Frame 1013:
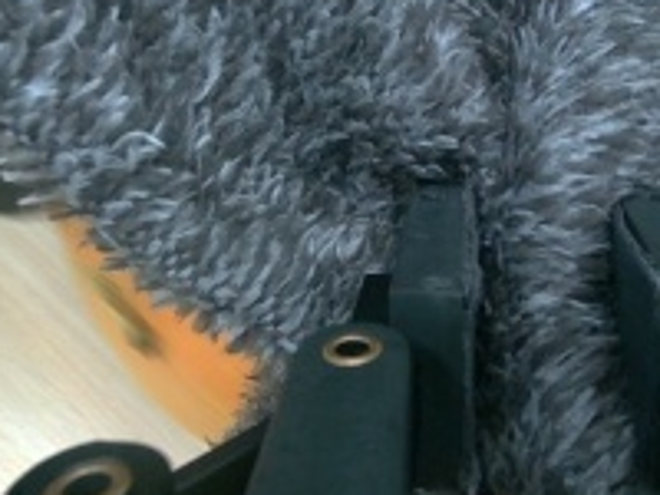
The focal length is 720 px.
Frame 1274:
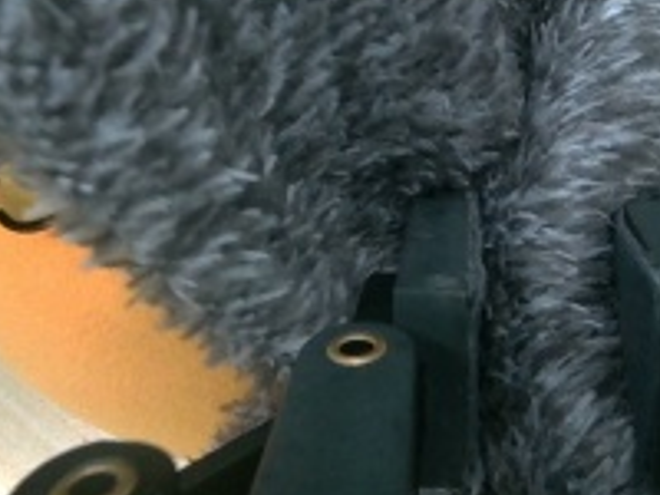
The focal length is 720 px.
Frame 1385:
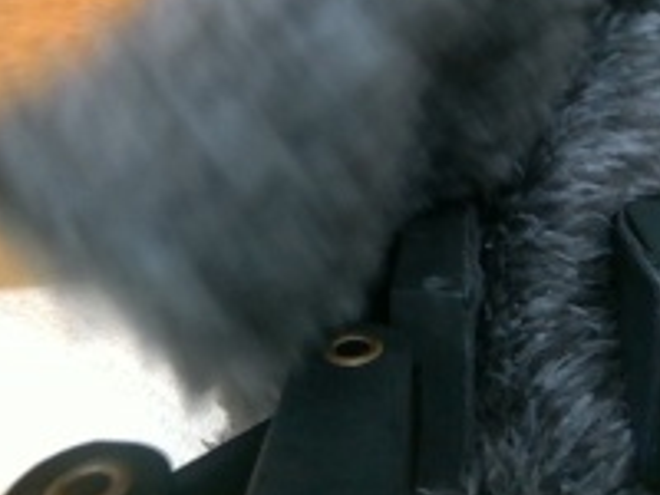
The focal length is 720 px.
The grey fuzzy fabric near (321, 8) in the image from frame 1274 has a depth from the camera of 8.0 centimetres.
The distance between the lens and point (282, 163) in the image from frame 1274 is 8.5 centimetres.
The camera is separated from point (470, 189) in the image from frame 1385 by 9.1 centimetres.
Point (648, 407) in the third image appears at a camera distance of 7.4 centimetres.
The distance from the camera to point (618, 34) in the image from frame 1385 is 8.7 centimetres.
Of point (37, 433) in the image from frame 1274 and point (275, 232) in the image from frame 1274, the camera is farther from point (37, 433) in the image from frame 1274.
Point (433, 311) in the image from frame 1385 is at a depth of 7.4 centimetres.
